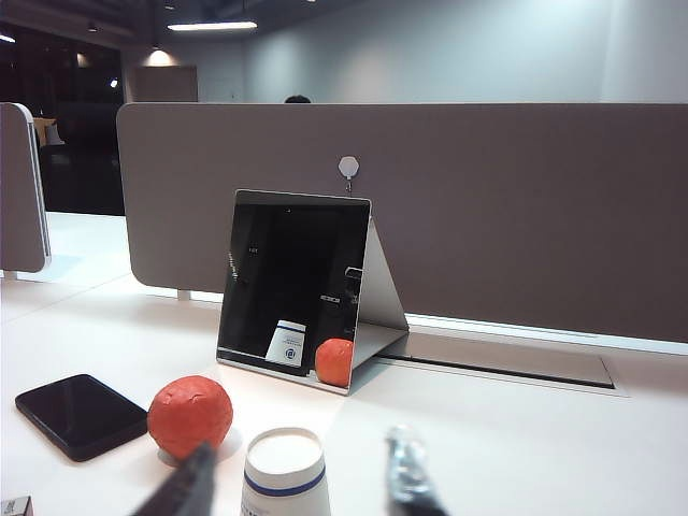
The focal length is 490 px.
How far left/right must the TCP travel to sit in line with the cup at 285,483?
(a) 3.5 cm left
(b) 3.5 cm right
Answer: (a)
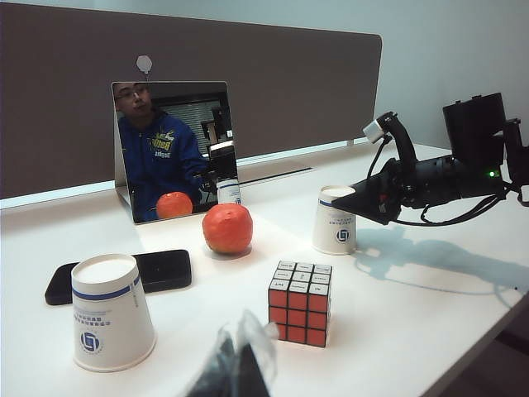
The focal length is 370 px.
How far left/right must the TCP travel to sit in line with the black phone?
(a) 13.0 cm left
(b) 13.0 cm right
Answer: (a)
